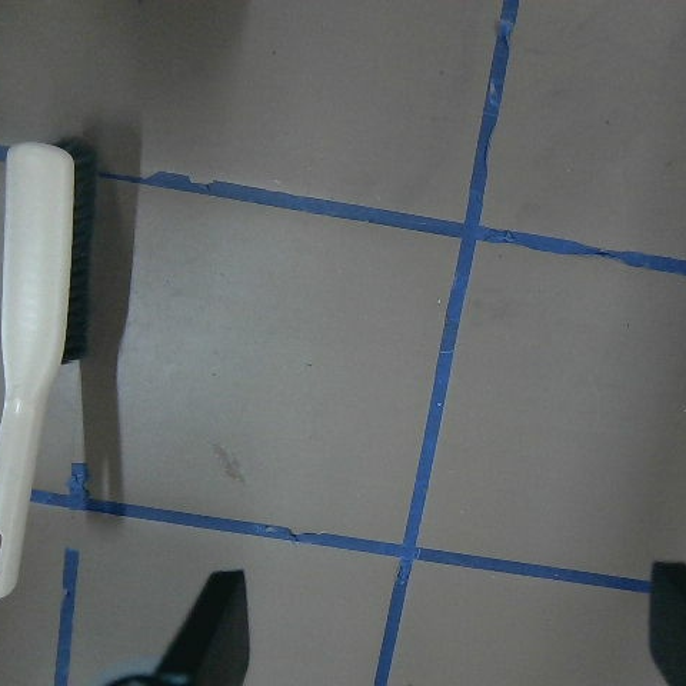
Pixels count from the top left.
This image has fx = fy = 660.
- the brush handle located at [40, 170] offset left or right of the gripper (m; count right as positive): -0.222
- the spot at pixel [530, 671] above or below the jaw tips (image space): below
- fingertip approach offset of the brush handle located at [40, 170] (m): 0.248
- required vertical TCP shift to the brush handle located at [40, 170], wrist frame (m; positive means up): 0.133
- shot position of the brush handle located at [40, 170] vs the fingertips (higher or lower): higher
